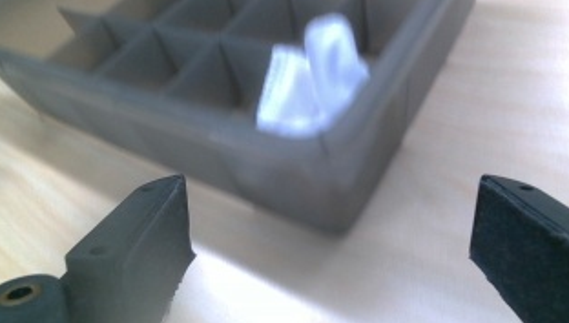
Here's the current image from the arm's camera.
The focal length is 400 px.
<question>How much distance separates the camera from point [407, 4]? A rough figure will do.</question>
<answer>Around 23 cm.</answer>
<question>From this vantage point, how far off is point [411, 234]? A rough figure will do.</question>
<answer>Around 18 cm.</answer>
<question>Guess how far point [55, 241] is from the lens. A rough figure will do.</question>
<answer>Around 23 cm.</answer>
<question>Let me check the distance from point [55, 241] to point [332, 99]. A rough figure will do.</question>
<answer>Around 18 cm.</answer>
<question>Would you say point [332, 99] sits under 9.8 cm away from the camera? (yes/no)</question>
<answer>No.</answer>
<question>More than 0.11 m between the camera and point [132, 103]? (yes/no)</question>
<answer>Yes.</answer>
